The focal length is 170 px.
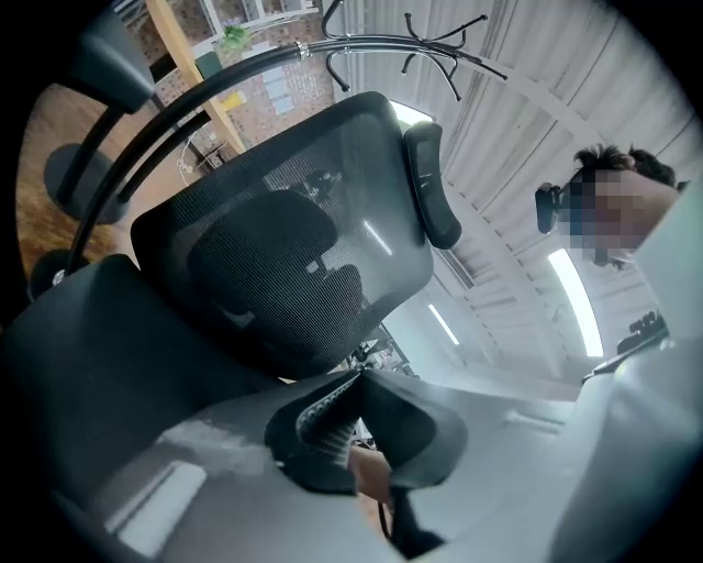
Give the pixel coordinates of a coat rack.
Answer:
[439,50]

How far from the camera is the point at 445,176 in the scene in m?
1.91

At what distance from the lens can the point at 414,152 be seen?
30.1 centimetres

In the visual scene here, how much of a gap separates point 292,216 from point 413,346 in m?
4.36

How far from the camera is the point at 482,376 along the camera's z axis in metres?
2.92

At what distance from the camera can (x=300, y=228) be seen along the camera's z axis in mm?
231

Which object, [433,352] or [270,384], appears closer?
[270,384]

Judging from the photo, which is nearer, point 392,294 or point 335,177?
point 335,177

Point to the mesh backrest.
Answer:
(274, 265)

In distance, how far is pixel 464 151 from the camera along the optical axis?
4.690 feet

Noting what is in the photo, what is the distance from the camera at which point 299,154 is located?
0.19m

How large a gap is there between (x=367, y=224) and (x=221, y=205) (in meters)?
0.24

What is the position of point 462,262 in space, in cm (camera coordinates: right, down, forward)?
(185.3, -39.5, 257.9)

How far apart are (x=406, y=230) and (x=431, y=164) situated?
18.7 centimetres

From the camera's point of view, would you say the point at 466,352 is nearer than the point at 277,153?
No

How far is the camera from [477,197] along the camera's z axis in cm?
168.9

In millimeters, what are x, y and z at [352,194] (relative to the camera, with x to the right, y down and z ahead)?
(-7, -158, 266)

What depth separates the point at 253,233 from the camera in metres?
0.19

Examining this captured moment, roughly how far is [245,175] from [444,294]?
3623mm
